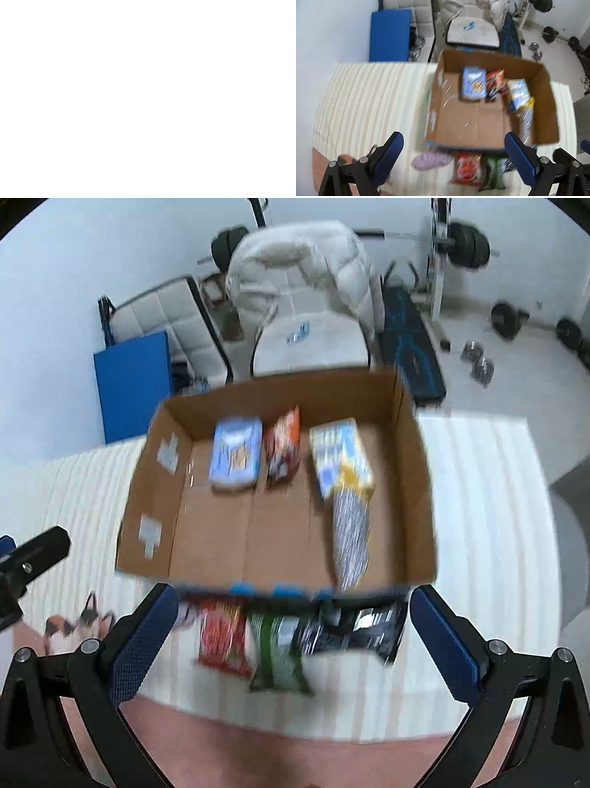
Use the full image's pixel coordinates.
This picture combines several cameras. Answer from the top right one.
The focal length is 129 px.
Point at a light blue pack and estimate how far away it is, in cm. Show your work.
Pixel: (473, 85)
Opposite edges: (461, 83), (486, 83)
Apparent size = 486 − 461 = 25 px
Real size ≈ 7.4 cm
Distance = focal length × real size / apparent size = 129 × 7.4 / 25 = 38.2 cm
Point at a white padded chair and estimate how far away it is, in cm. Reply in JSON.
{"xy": [473, 16], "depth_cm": 104.0}
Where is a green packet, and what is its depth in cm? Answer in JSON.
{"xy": [492, 174], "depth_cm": 28.1}
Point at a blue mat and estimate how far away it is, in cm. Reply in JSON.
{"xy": [389, 35], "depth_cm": 72.4}
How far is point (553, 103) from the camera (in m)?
0.283
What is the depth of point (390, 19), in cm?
68.8
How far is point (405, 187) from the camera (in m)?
0.289
